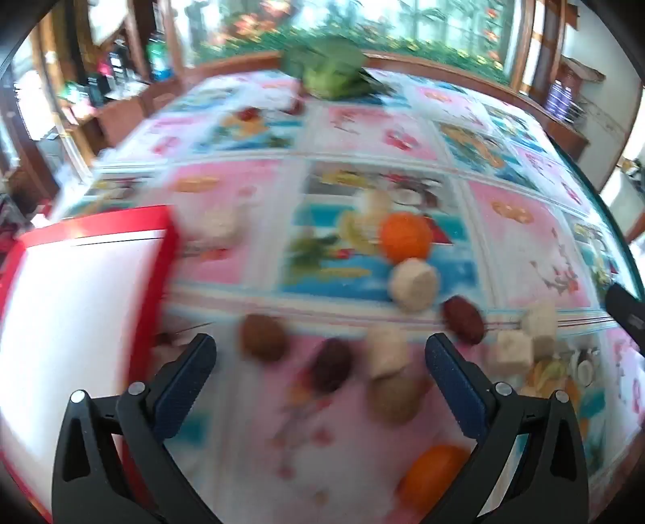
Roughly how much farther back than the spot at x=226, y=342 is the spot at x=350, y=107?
Approximately 16.3 cm.
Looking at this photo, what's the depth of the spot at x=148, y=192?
Approximately 19.6 cm.
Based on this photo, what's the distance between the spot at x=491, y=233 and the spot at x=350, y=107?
Approximately 24.2 cm.
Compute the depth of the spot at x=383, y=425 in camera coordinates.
Approximately 9.3 cm.
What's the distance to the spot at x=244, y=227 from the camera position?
Approximately 16.3 cm.
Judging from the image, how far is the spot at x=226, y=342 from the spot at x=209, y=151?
Approximately 20.8 cm.
